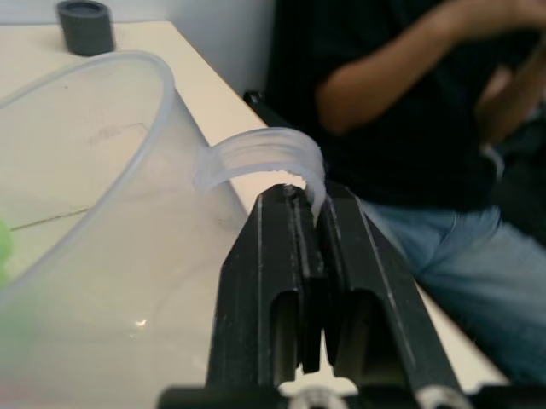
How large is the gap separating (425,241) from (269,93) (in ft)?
1.656

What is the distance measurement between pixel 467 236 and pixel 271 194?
0.707m

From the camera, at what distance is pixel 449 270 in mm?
639

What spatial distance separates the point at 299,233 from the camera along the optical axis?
0.223 ft

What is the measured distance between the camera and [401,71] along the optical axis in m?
0.505

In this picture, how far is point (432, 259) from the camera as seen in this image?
2.189ft

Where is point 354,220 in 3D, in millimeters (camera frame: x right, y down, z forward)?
(17, 4, 69)

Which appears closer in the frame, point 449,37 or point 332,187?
point 332,187

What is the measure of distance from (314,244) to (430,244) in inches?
26.71

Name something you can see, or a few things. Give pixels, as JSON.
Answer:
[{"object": "person", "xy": [427, 112]}]

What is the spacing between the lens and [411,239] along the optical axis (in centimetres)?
67.4

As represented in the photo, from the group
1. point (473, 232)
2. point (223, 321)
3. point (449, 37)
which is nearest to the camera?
point (223, 321)

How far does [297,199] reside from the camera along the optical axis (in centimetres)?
7.7

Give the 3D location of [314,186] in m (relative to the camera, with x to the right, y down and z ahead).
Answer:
(0.010, -0.003, 0.076)

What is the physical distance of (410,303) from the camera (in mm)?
59

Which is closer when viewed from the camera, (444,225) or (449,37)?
(449,37)

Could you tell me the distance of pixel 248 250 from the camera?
6.4 centimetres
